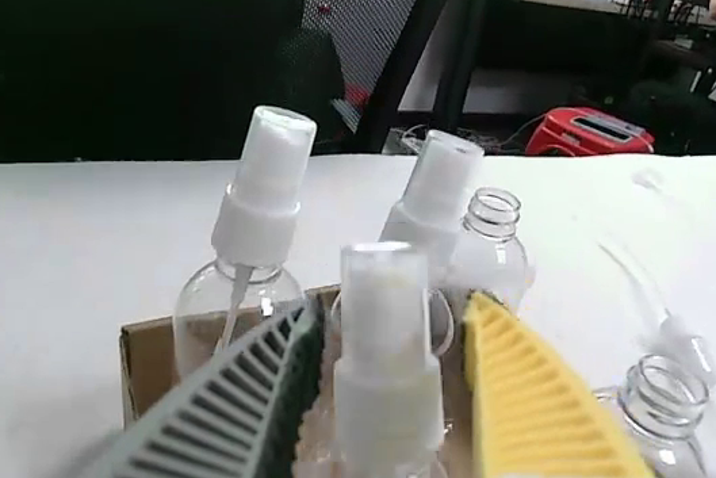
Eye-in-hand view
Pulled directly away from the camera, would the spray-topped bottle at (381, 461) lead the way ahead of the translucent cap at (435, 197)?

No.

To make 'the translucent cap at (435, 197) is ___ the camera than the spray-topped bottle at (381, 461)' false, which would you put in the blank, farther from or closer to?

Closer to.

